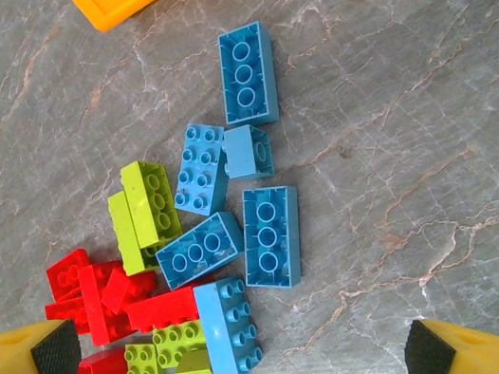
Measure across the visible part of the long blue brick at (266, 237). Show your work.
Actual size ≈ 3.5 cm
Endpoints: (245, 238), (299, 236)
Size in the image = √((299 − 245)² + (238 − 236)²) = 54 px
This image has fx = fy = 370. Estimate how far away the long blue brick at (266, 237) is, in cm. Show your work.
Depth = focal length × actual size ÷ size in the image = 370 × 3.5 ÷ 54 = 24.0 cm
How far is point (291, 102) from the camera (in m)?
0.26
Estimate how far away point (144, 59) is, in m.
0.32
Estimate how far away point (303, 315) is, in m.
0.25
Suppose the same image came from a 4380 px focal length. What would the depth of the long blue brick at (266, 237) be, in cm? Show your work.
Depth = focal length × actual size ÷ size in the image = 4380 × 3.5 ÷ 54 = 283.9 cm
